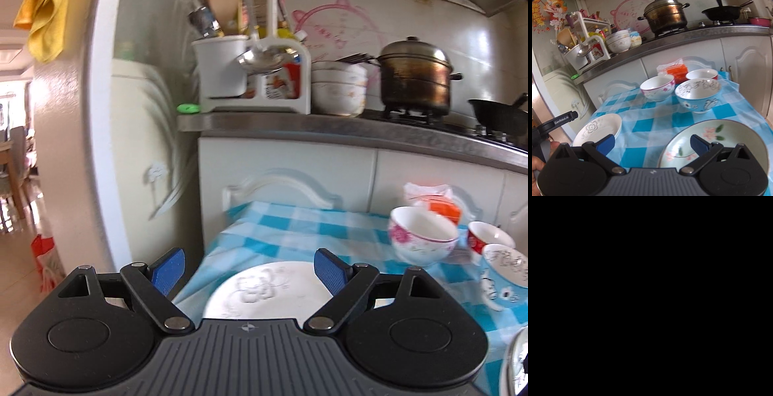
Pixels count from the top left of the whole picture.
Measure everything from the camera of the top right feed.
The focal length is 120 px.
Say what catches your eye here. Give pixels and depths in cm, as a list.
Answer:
- checked bench [647,117]: 33.7 cm

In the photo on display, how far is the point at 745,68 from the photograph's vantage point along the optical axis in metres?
0.48

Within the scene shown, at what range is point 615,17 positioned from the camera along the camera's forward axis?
0.86 m

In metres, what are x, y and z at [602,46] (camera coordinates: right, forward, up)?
(-0.247, 0.511, 0.258)

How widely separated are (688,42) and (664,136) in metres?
0.42

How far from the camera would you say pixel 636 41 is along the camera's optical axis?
2.060ft

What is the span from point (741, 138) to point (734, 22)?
73.8 centimetres

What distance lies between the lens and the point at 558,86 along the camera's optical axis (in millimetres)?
526

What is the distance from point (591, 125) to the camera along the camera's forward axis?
0.37 meters

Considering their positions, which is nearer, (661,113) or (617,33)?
(661,113)

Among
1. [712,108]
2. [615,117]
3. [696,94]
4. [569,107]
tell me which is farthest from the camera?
[569,107]

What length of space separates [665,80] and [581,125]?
1.926 ft

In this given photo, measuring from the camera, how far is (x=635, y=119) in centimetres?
34.5

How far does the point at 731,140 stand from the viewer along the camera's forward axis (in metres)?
0.16

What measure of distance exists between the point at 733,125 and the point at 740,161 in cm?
14.8

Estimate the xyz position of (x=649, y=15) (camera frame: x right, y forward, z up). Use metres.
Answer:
(-0.019, 0.594, 0.501)

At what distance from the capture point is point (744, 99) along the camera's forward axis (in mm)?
257

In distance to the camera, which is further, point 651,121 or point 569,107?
point 569,107
